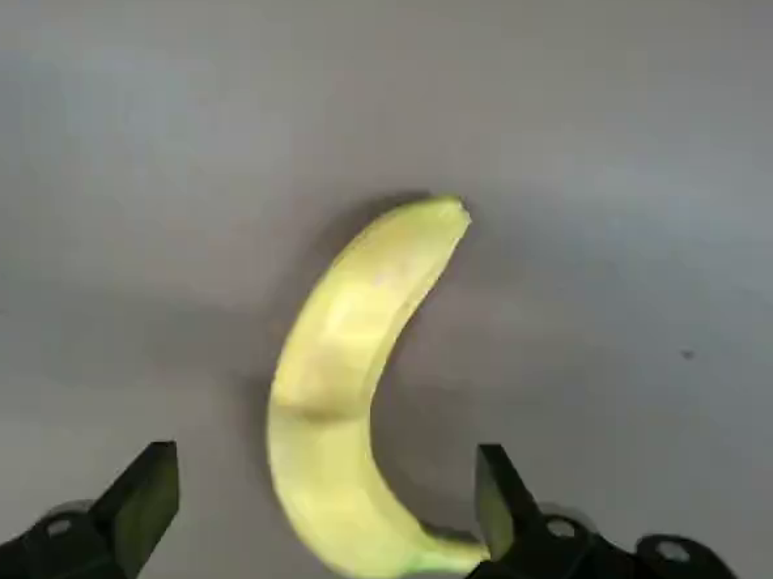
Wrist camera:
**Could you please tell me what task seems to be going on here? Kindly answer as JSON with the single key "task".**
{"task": "positioning the gripper to pick up a banana"}

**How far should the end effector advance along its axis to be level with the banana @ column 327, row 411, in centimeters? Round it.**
4 cm

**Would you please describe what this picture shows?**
The picture shows a yellow banana lying on a plain greyish surface, with two black gripper fingers visible at the bottom edge.

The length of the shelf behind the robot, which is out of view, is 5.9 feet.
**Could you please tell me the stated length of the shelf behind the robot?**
The shelf behind the robot is stated to be 5.9 feet long.

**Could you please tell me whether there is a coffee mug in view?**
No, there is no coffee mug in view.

